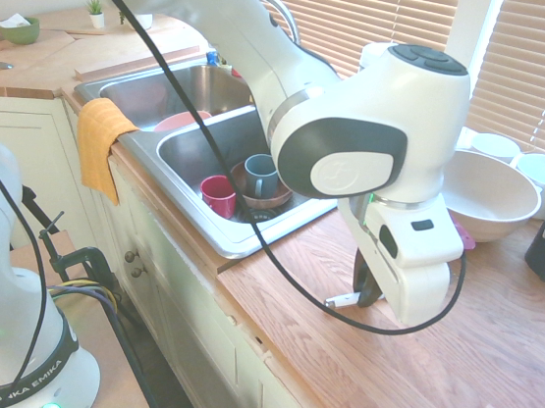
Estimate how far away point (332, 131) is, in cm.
30.2
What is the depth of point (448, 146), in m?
0.333
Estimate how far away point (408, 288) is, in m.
0.360
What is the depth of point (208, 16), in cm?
33.8
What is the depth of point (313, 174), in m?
0.317
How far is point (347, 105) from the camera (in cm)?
31.0
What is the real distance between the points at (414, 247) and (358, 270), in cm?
16.4
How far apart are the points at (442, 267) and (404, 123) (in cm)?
15.0
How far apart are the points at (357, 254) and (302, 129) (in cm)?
25.7
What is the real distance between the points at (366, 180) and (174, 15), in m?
0.210
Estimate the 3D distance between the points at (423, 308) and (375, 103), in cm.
20.8
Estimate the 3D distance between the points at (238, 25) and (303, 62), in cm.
7.6
